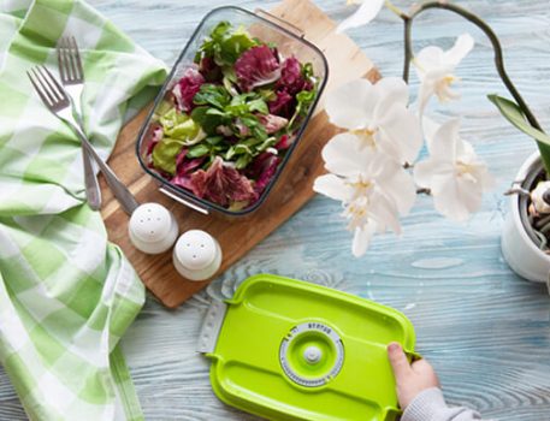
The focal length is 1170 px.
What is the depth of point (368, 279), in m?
1.28
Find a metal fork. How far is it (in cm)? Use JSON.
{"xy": [75, 94], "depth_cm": 126.6}
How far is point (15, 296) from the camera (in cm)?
123.8
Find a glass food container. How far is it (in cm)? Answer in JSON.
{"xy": [184, 61], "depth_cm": 126.0}
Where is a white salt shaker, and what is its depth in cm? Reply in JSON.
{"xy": [196, 255], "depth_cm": 120.6}
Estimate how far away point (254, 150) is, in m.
1.21
